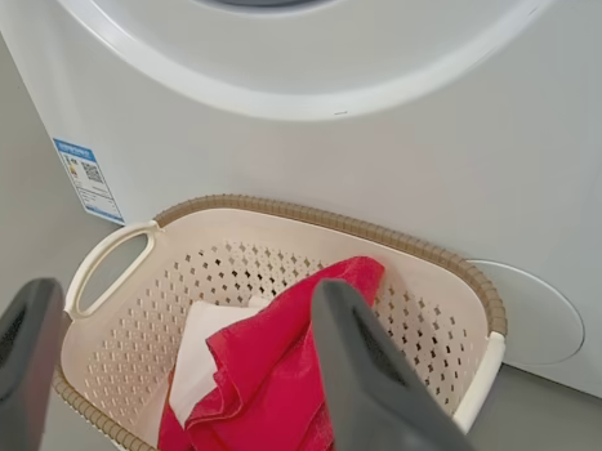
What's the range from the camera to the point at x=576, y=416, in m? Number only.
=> 0.557
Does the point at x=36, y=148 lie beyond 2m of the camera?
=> No.
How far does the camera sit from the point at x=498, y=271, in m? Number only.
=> 0.499
